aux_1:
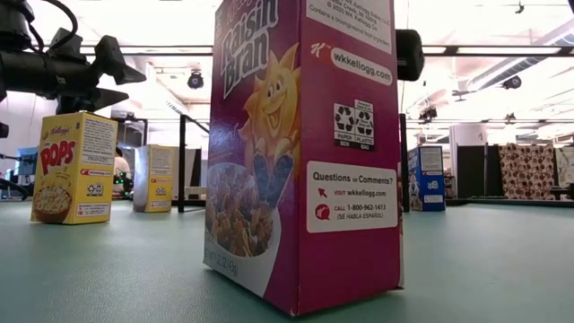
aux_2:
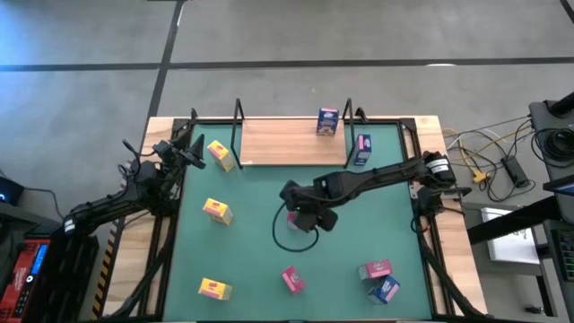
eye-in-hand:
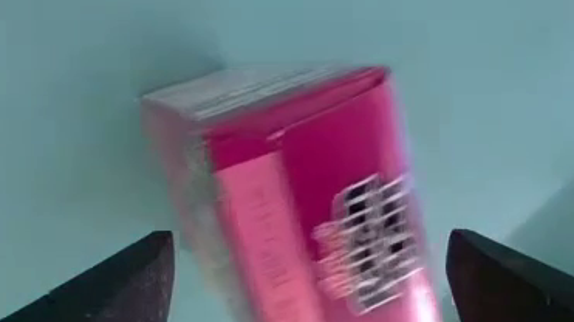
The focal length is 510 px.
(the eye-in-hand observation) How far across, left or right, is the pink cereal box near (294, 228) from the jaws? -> left by 0.7cm
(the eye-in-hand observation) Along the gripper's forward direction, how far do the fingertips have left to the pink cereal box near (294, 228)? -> 0.6cm
